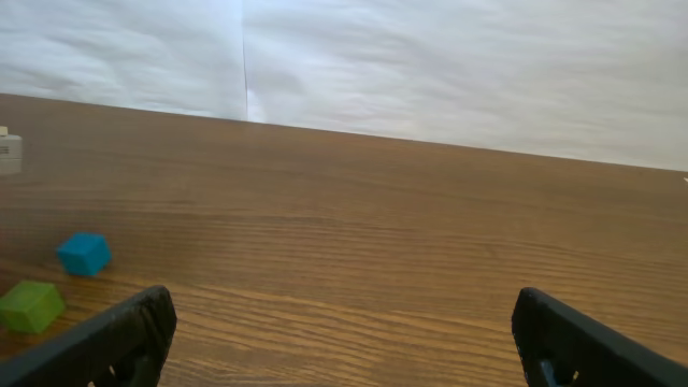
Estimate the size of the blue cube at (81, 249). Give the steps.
Real span: about 4.2 cm
Endpoints: (74, 234), (94, 274)
Span in the image = sqrt((94 - 74)^2 + (274 - 234)^2) = 45 px
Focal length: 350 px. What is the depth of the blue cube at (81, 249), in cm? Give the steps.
Depth = focal length * real span / span in the image = 350 * 4.2 / 45 = 32.7 cm
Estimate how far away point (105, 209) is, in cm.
40.0
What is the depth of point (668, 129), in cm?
58.1
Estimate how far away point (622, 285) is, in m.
0.362
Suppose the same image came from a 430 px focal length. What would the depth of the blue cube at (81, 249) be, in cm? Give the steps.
Depth = focal length * real span / span in the image = 430 * 4.2 / 45 = 40.1 cm
